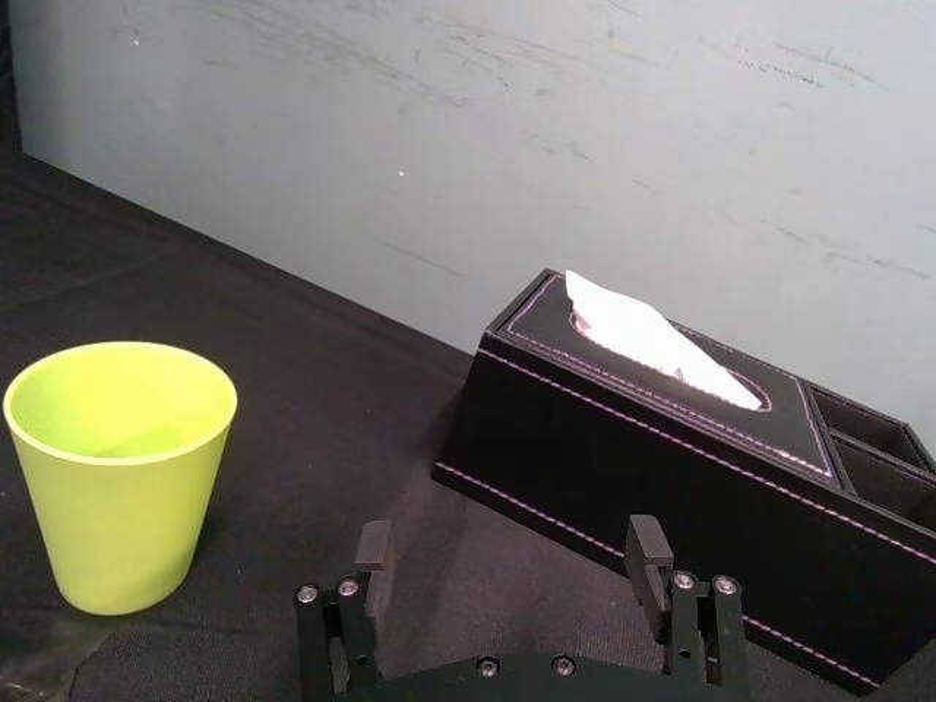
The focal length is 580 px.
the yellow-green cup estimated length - 94 millimeters.
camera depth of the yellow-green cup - 157 millimeters.
